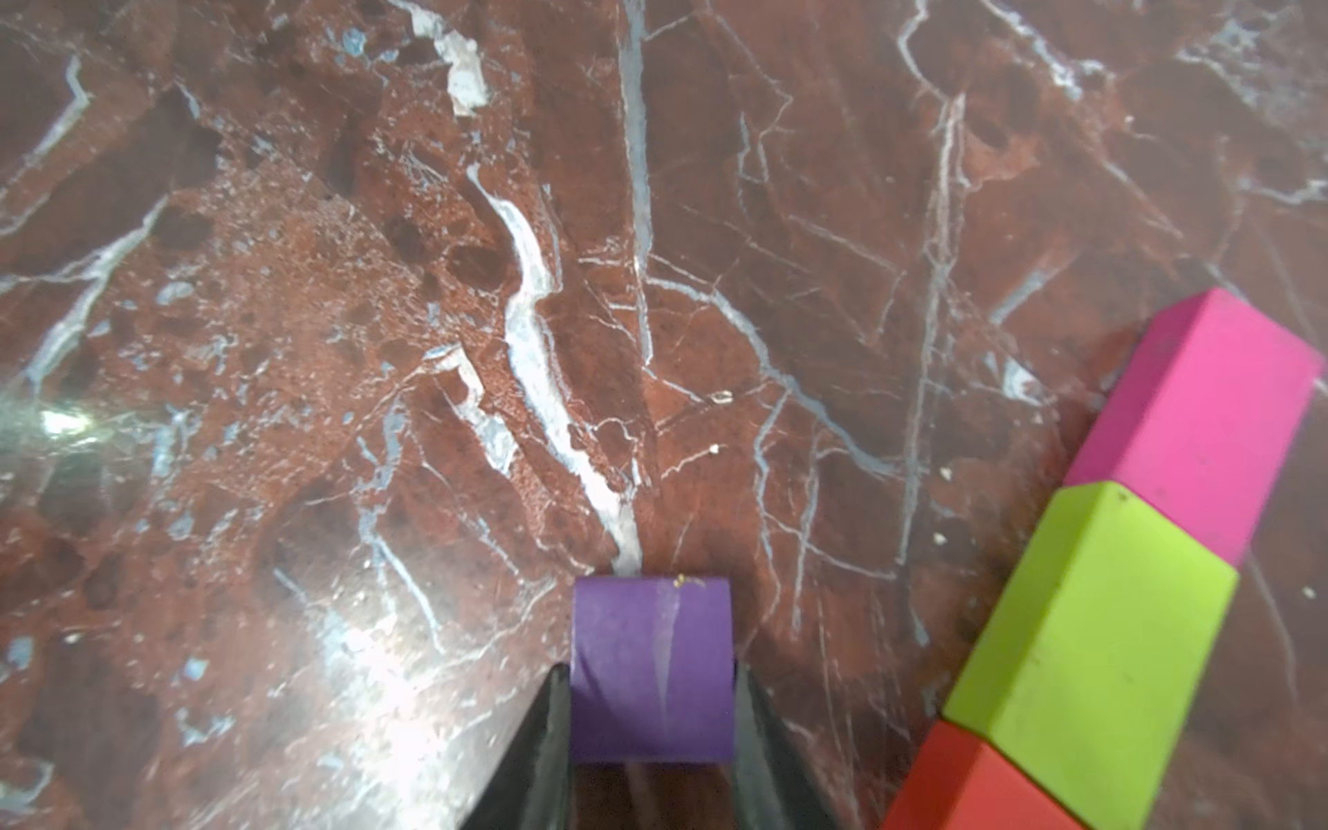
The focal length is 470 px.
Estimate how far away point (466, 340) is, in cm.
12.3
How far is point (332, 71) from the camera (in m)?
0.15
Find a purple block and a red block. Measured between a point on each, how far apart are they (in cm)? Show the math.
Purple block: pixel (652, 629), depth ~ 8.8 cm
Red block: pixel (965, 790), depth ~ 8.5 cm
Difference across the image ~ 6.3 cm
Depth difference = 8.8 - 8.5 = 0.3 cm
Distance = sqrt(difference across the image**2 + depth difference**2) = sqrt(6.3**2 + 0.3**2) = 6.3 cm
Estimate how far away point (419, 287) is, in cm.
12.6
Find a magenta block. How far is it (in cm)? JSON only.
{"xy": [1192, 434], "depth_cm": 10.5}
